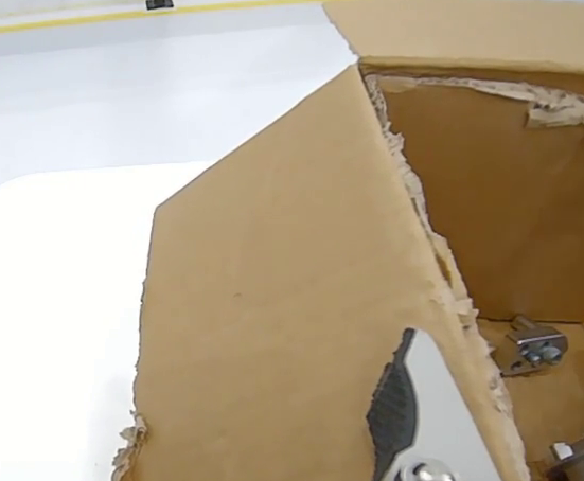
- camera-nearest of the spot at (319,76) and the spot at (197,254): the spot at (197,254)
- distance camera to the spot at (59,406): 0.259 m
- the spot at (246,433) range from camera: 0.128 m
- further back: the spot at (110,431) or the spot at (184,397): the spot at (110,431)
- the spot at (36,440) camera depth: 0.241 m
